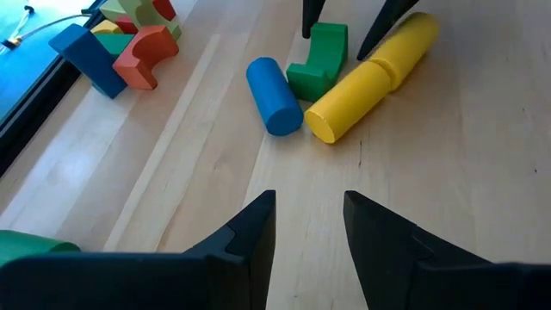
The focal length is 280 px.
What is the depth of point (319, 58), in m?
0.222
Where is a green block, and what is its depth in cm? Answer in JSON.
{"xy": [312, 77], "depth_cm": 20.8}
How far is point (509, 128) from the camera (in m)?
0.182
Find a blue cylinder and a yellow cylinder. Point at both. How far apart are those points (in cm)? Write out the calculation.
Blue cylinder: at (278, 106), depth ~ 19.4 cm
Yellow cylinder: at (399, 54), depth ~ 20.0 cm
Difference across the image ~ 9.5 cm
Depth difference = 20.0 - 19.4 = 0.6 cm
Straight-line distance = sqrt(difference across the image**2 + depth difference**2) = sqrt(9.5**2 + 0.6**2) = 9.5 cm
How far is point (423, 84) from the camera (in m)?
0.214
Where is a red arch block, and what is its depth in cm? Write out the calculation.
Position in the image: (151, 46)
Edge pixels: (128, 84), (168, 31)
Apparent size = sqrt((168 - 128)**2 + (84 - 31)**2) = 66 px
True size ~ 6.7 cm
Depth = focal length * true size / apparent size = 280 * 6.7 / 66 = 28.4 cm
